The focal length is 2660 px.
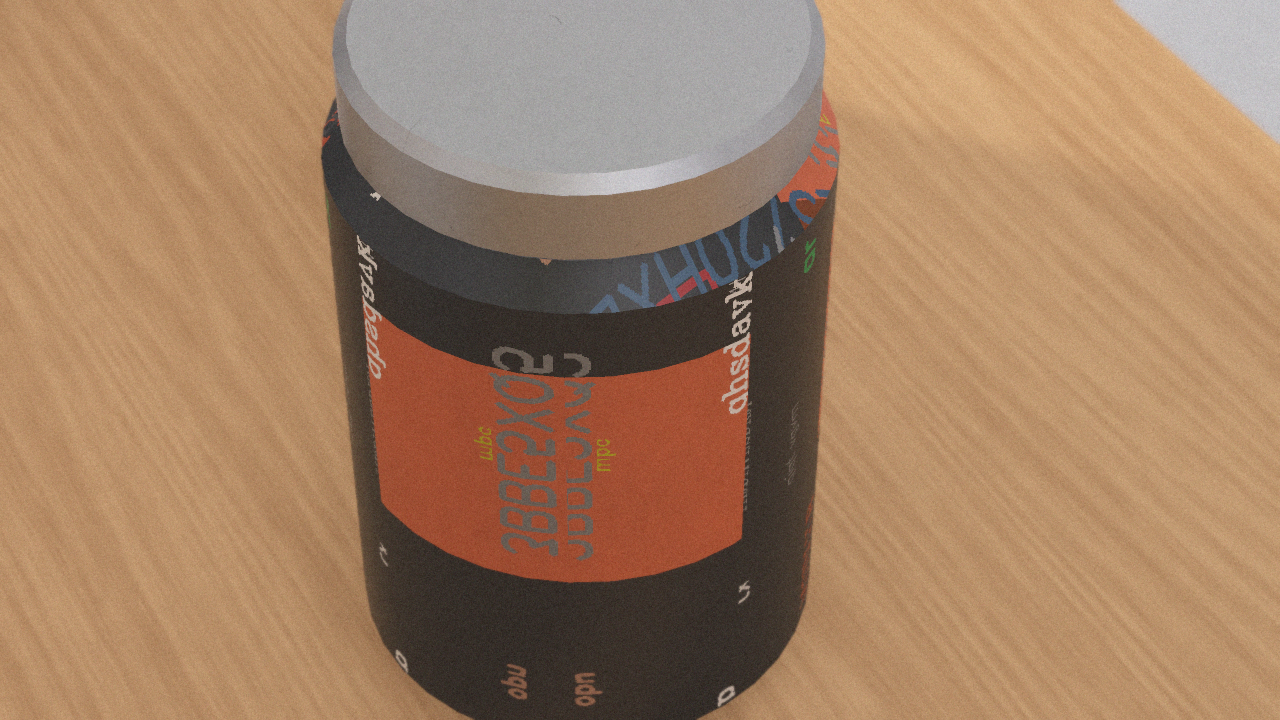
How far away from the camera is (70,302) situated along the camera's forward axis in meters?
0.50

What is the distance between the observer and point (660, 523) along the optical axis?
0.38m

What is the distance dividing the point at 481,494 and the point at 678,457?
0.03 m

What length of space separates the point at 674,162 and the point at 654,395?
0.04 metres

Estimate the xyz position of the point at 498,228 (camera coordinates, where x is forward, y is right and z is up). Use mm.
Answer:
(347, -18, 17)

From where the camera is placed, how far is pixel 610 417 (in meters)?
0.37

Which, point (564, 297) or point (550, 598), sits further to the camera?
point (550, 598)

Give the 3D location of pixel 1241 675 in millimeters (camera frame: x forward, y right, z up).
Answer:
(433, 98, -51)

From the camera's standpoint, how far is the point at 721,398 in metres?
0.37

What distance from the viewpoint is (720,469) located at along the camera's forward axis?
381mm

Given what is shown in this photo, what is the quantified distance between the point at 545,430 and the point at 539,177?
0.04 m

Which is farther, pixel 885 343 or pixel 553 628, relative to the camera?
pixel 885 343

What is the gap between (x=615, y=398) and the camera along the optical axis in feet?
1.19

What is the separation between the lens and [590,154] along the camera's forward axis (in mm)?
344

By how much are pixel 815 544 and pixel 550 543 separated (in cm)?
8.2

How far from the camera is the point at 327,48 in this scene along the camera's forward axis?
55.2 cm

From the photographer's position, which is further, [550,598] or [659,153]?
[550,598]
